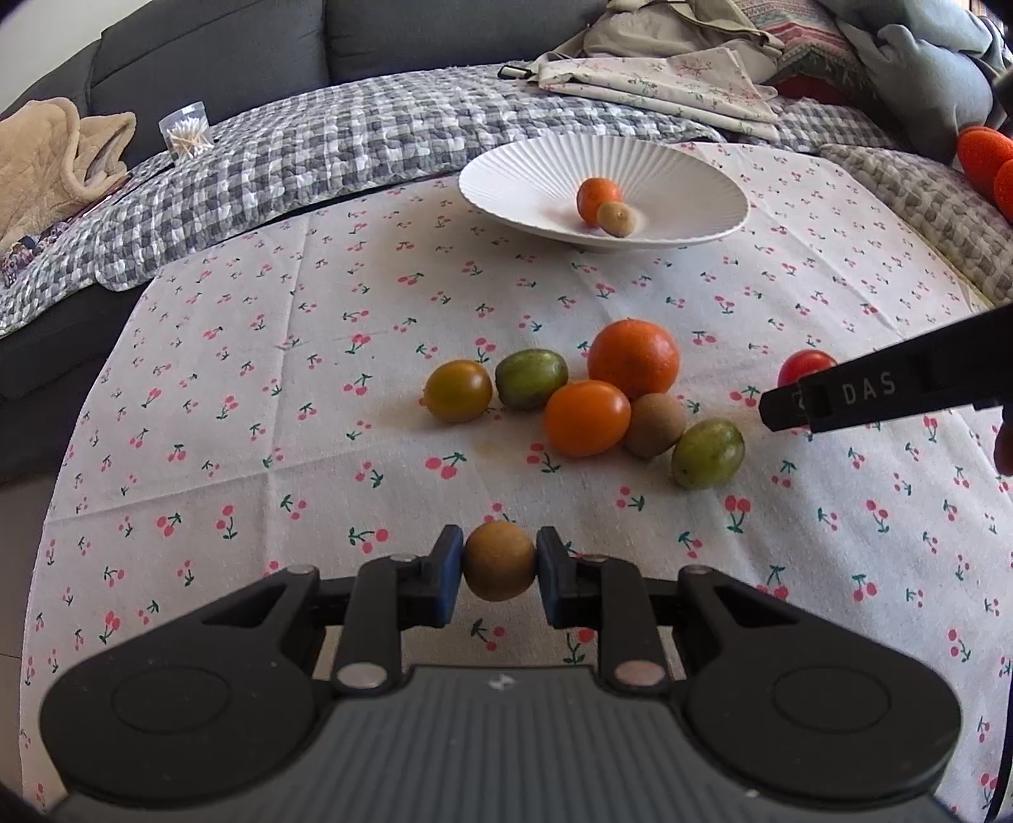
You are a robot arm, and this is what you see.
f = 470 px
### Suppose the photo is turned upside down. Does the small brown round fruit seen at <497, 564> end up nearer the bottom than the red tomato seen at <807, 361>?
no

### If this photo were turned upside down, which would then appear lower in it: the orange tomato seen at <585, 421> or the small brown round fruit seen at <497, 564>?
the orange tomato

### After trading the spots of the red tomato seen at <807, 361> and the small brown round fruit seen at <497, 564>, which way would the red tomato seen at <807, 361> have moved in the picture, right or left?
left

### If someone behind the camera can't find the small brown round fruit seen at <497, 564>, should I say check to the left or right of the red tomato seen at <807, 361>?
left

